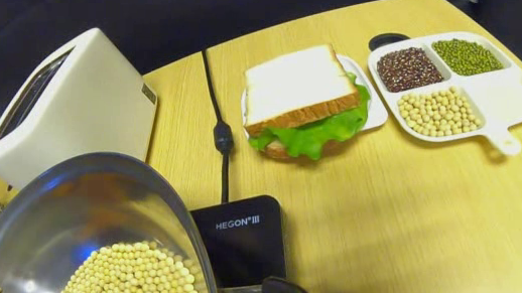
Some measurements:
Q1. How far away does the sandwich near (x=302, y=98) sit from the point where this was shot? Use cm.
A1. around 26.9 centimeters

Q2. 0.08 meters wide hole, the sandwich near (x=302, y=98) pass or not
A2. no

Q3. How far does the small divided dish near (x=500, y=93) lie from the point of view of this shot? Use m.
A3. around 0.233 meters

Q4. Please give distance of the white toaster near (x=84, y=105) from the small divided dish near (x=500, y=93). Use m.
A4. around 0.406 meters

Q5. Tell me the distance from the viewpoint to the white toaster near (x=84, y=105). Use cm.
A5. around 28.9 centimeters

